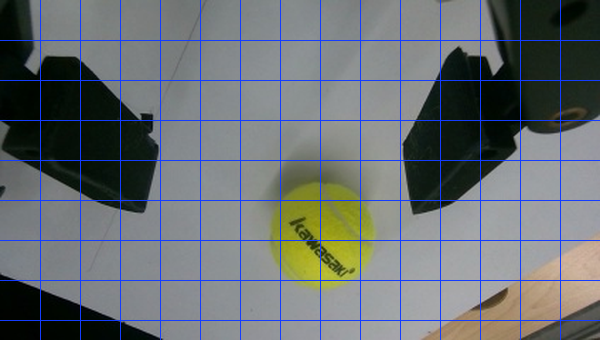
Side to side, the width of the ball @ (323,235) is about 62 millimetres.
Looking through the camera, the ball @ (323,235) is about 167 millimetres away.
